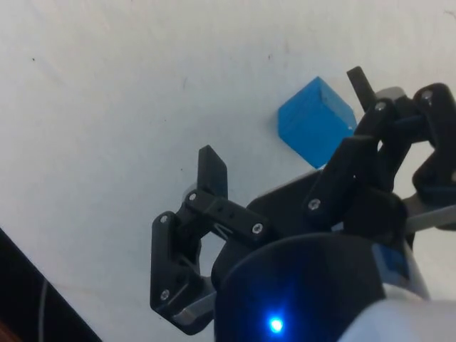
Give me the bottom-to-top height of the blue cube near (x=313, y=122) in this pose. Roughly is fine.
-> 2 inches.
